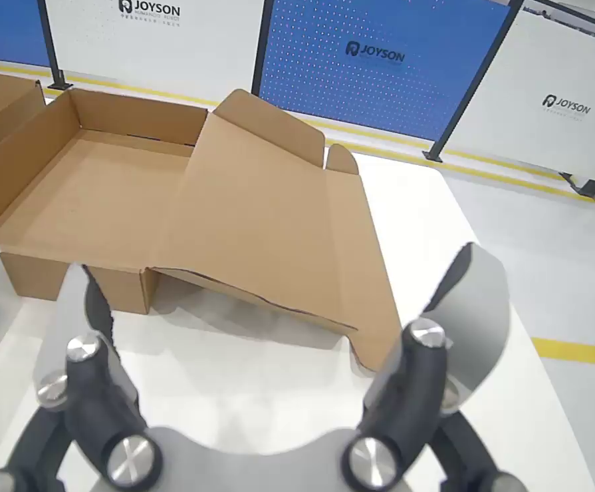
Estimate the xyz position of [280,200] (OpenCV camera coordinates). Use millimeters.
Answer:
(-22, -58, 407)

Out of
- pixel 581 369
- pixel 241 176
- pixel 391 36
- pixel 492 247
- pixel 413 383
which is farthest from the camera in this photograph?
pixel 391 36

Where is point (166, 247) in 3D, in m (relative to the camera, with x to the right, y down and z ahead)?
(-0.115, 0.002, 0.271)

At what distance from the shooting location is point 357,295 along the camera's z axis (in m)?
0.37

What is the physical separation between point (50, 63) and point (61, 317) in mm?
2942

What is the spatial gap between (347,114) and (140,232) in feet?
7.70

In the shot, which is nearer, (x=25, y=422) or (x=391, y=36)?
(x=25, y=422)

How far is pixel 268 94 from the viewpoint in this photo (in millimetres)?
2309

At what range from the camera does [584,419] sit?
1202 mm

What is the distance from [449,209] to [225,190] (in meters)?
0.38

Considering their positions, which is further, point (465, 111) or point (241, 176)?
point (465, 111)

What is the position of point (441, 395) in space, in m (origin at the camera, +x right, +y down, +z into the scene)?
(0.032, 0.033, 0.073)

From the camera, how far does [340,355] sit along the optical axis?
318 mm

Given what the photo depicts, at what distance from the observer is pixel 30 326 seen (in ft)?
0.83

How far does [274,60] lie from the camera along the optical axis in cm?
214.4

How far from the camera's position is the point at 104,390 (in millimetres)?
67

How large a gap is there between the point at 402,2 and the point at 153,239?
2.28 metres

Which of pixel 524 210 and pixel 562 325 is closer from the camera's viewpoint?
pixel 562 325

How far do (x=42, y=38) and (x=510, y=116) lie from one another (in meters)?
3.34

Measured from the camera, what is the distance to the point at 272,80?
88.15 inches

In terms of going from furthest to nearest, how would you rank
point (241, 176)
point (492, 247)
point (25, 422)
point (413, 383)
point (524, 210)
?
point (524, 210)
point (492, 247)
point (241, 176)
point (25, 422)
point (413, 383)

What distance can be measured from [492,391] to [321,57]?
7.514 ft

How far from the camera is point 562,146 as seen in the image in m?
2.52
